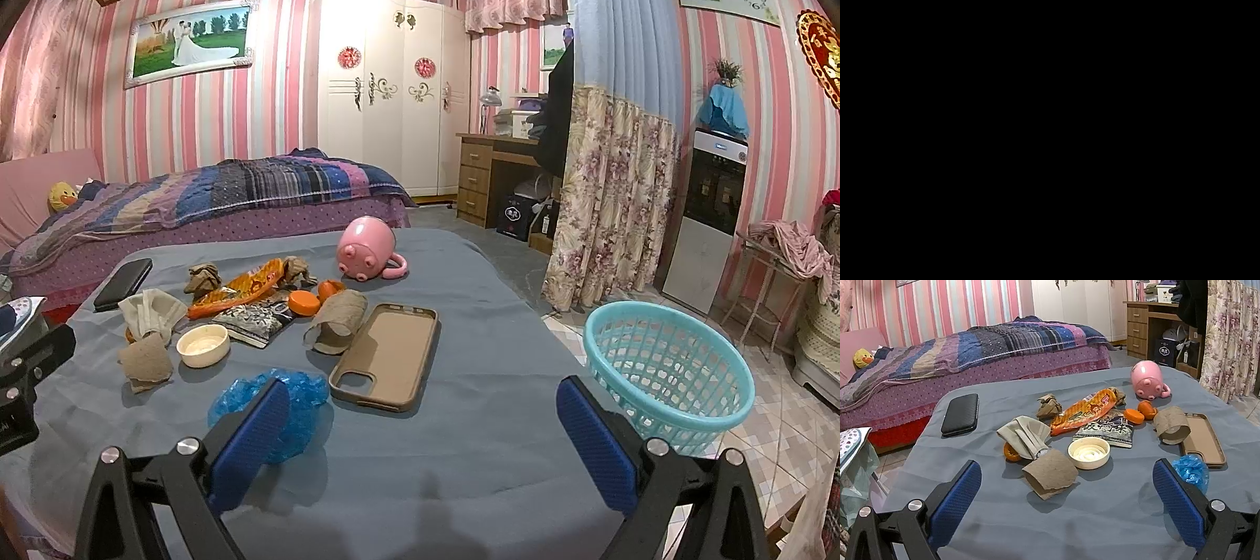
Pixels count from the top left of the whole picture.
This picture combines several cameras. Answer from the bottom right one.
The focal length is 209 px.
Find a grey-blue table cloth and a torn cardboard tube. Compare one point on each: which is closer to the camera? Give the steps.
Grey-blue table cloth: pixel (1066, 544), depth ≈ 18.6 cm
Torn cardboard tube: pixel (1050, 473), depth ≈ 24.7 cm
Depths: 18.6 < 24.7
Answer: grey-blue table cloth
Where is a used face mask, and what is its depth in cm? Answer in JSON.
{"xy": [1025, 437], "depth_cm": 30.1}
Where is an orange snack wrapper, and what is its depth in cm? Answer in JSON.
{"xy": [1082, 409], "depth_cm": 40.6}
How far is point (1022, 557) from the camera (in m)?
0.171
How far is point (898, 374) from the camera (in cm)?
94.3
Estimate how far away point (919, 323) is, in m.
2.279
